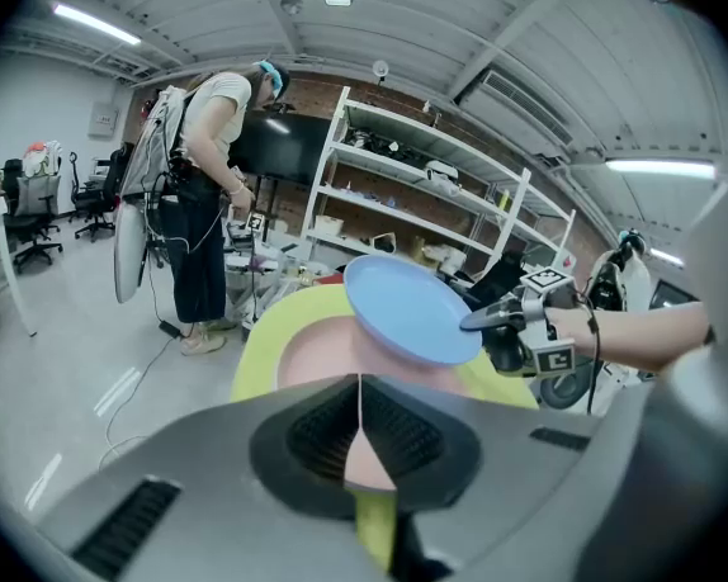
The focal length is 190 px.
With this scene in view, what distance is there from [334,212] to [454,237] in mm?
1410

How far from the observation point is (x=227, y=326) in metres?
1.081

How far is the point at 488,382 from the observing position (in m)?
0.333

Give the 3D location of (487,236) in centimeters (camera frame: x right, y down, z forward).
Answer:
(168.9, -72.7, 228.7)

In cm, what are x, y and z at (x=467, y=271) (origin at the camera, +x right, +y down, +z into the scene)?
(143.4, -25.3, 246.3)

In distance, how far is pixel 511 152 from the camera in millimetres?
1841

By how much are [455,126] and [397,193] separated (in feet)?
3.849

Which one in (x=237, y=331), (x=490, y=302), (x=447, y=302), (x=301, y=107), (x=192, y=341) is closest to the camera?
(x=447, y=302)

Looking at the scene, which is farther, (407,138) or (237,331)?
(407,138)

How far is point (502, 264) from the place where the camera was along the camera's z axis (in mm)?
1507

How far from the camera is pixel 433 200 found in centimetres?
218.0

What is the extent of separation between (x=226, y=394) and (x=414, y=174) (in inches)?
82.09

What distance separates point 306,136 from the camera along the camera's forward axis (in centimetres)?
149.0

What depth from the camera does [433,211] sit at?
222.5 cm

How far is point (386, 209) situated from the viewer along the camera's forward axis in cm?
163.9

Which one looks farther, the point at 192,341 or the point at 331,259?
the point at 331,259

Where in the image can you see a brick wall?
[326,94]

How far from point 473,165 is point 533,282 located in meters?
2.194
